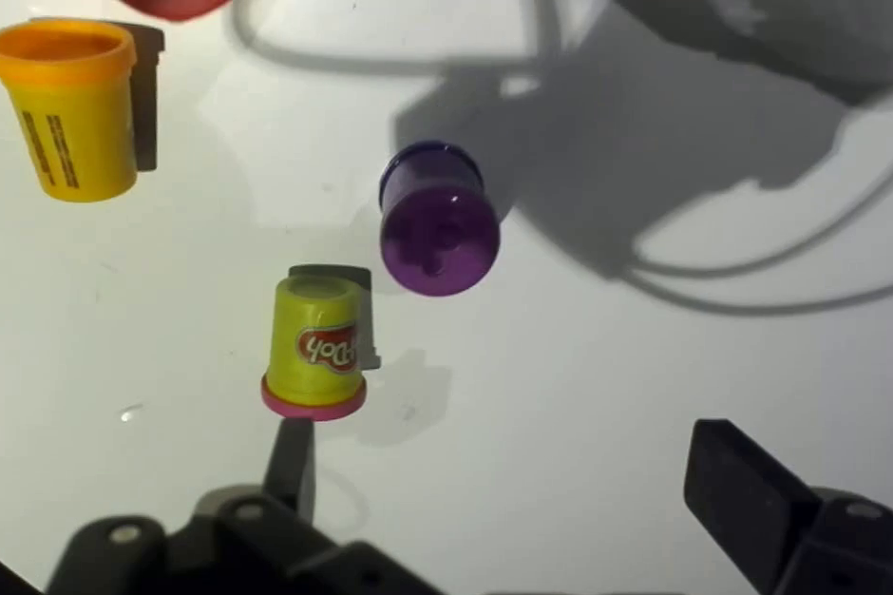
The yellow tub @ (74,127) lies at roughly 0.248 metres from the camera.
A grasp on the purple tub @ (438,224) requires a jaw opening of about 0.043 metres.
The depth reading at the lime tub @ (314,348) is 0.293 metres.
